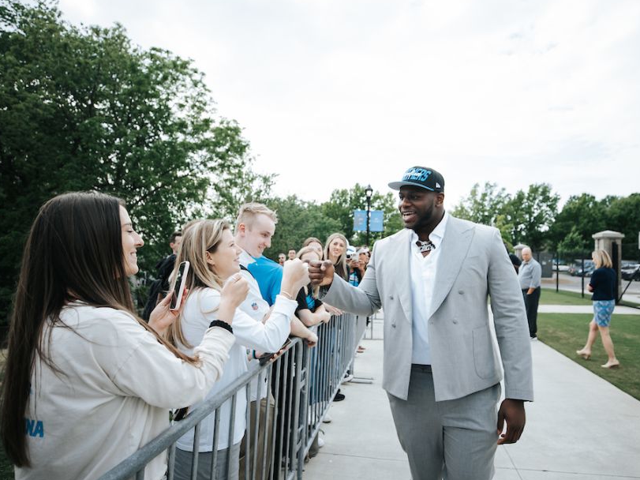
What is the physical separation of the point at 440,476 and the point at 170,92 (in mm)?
24090

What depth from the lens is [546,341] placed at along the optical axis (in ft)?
33.1

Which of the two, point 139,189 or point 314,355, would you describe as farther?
point 139,189

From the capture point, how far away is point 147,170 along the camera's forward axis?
20466mm

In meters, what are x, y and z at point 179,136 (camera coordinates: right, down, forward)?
(-6.98, -5.21, 23.34)

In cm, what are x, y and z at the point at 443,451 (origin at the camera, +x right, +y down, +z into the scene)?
(72, 122, 257)

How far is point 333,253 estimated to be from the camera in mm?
6246

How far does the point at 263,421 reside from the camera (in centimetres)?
289

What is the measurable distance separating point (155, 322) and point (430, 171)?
181cm

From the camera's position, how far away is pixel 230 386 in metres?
2.15

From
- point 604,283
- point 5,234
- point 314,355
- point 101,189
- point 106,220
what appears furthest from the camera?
point 101,189

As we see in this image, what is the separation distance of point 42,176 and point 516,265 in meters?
17.9

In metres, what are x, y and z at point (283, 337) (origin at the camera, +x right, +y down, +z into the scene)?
(-0.19, 0.52, 2.44)

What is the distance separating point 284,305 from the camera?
8.17ft

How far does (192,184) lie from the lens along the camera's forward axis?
22.4 meters

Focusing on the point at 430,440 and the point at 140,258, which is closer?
the point at 430,440

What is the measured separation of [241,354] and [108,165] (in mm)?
20052

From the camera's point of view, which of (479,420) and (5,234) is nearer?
(479,420)

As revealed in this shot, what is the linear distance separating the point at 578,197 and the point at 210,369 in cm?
7715

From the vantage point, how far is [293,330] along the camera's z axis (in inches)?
131

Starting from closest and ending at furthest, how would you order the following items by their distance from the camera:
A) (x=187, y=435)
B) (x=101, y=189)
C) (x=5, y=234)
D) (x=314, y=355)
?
(x=187, y=435) → (x=314, y=355) → (x=5, y=234) → (x=101, y=189)

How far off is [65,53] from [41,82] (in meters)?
2.10

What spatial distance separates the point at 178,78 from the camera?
932 inches
